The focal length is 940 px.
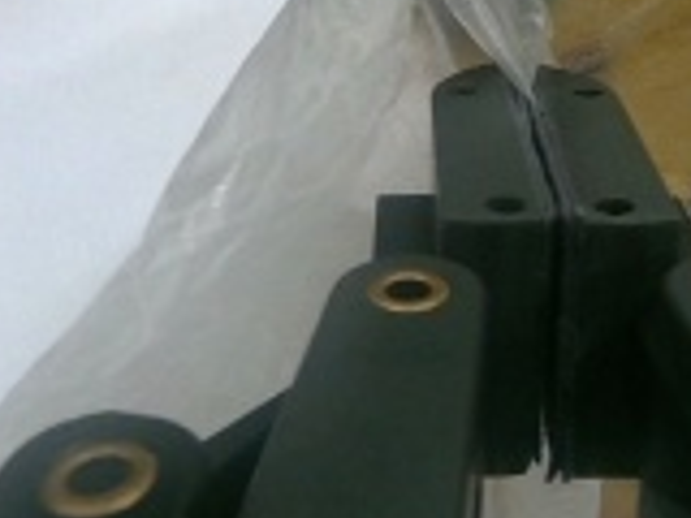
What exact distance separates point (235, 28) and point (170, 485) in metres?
0.36

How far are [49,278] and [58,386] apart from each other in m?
0.04

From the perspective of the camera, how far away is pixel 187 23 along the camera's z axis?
402mm

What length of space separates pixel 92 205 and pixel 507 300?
10.06 inches

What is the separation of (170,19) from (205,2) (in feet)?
0.06

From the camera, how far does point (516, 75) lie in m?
0.11

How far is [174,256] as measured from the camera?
301 millimetres

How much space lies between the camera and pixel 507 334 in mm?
87

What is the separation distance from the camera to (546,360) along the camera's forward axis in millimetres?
89

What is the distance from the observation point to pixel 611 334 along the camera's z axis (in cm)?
8.4

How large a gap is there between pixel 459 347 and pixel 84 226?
260mm

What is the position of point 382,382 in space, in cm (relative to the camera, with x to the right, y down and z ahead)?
(0.3, 0.9, 6.7)

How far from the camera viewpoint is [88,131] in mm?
349

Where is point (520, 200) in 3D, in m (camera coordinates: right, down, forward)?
(0.016, -0.005, 0.086)

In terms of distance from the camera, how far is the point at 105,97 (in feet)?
1.20

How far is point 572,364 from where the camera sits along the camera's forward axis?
0.09 metres

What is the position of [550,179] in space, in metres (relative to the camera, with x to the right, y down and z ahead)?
(0.020, -0.008, 0.090)
